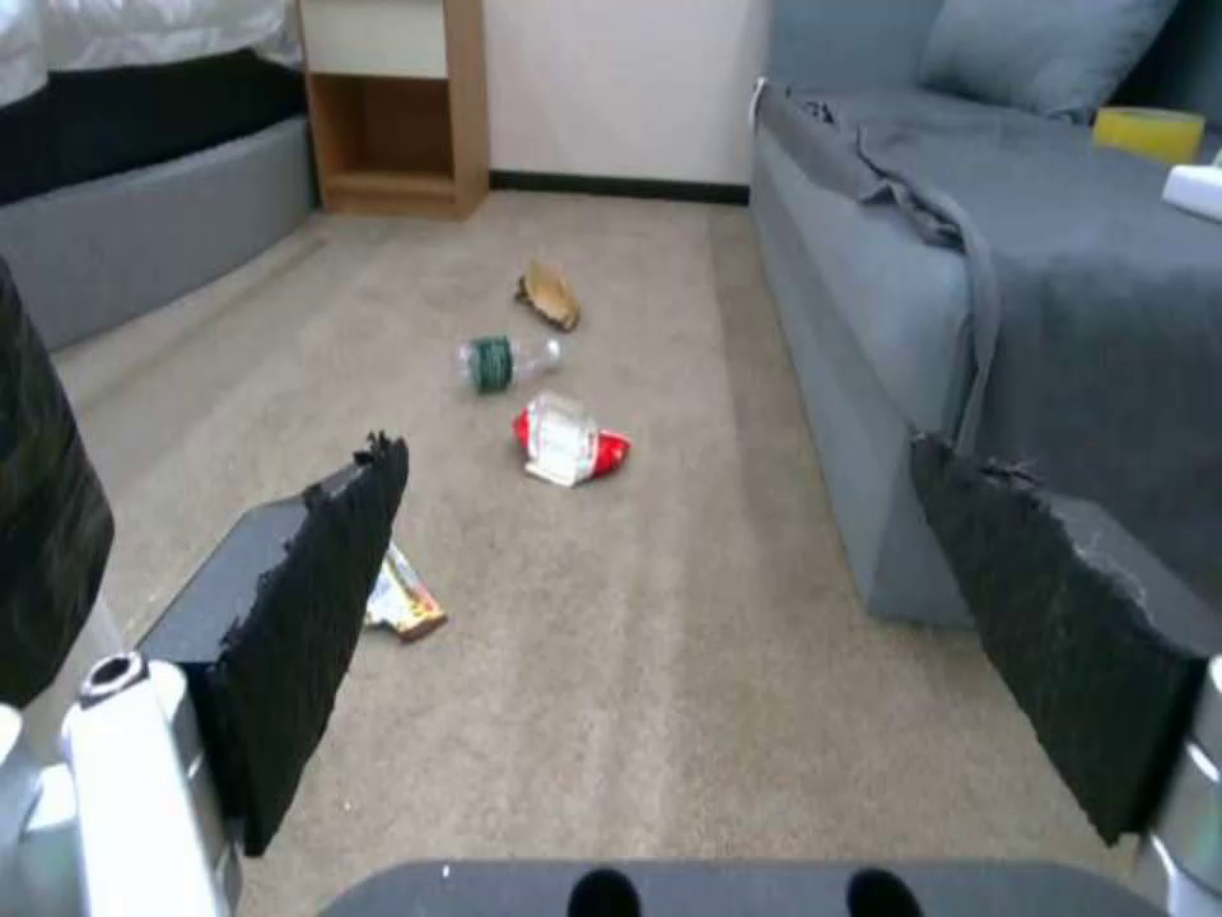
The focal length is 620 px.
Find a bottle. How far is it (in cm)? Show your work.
Location: (494, 364)
Opposite edges: (460, 364), (558, 364)
Size in the image = 558 - 460 = 98 px
Physical size ≈ 16.8 cm
Depth = focal length · physical size / size in the image = 620 · 16.8 / 98 = 106.3 cm
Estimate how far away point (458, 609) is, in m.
0.653
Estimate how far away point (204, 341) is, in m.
1.099
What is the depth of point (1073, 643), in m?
0.088
